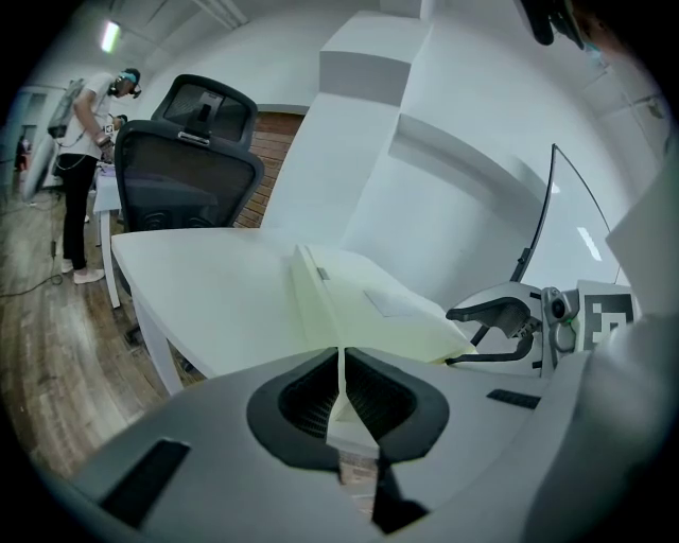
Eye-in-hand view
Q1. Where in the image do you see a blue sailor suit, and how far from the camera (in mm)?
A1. blue sailor suit not visible

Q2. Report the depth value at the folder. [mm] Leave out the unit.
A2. 173

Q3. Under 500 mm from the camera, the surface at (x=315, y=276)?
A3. yes

